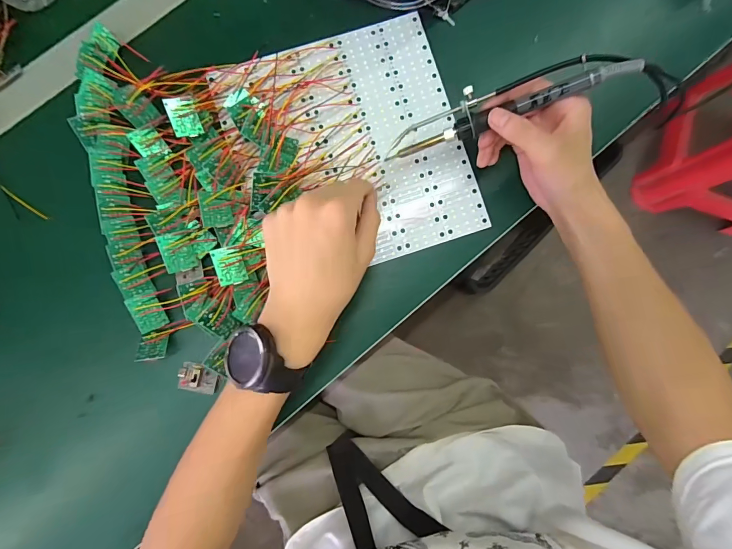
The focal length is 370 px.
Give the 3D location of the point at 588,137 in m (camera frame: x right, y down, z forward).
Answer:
(0.194, -0.120, 0.323)

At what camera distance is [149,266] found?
0.360 metres

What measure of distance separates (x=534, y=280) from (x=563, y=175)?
34.41 inches

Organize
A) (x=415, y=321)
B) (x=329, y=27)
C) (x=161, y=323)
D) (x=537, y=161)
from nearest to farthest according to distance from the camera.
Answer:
(x=537, y=161) → (x=161, y=323) → (x=329, y=27) → (x=415, y=321)

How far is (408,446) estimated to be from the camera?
45.8 centimetres

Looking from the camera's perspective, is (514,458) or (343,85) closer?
(343,85)

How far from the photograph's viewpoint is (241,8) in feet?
1.259

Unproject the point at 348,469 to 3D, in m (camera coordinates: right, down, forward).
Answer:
(-0.021, 0.242, 0.457)

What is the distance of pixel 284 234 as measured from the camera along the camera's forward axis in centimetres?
28.2

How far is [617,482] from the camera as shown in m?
1.080

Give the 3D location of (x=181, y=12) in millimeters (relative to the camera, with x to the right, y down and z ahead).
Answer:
(-191, -271, 382)

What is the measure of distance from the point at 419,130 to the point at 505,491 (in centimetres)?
40.5

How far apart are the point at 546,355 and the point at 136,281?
1157 millimetres

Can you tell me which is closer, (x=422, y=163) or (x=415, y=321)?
(x=422, y=163)

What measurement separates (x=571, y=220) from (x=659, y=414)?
0.193m

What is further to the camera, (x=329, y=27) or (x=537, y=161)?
(x=329, y=27)

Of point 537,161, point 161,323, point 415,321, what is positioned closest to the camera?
point 537,161

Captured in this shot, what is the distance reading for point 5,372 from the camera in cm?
37.6

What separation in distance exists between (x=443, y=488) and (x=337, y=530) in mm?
133

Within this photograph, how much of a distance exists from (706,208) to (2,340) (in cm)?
159.7

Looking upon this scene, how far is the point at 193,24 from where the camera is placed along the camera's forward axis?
0.382 meters

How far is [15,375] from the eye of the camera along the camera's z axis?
38.7 centimetres

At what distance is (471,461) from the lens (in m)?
0.433
